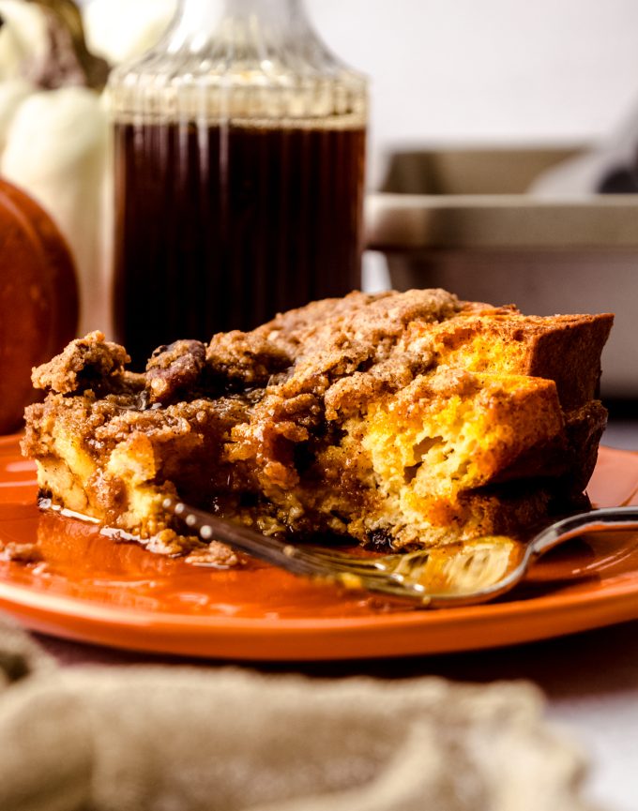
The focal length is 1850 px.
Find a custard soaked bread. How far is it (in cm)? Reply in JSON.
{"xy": [333, 426], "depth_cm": 33.6}
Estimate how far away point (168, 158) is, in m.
0.43
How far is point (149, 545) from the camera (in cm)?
32.6
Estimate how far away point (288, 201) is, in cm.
43.1
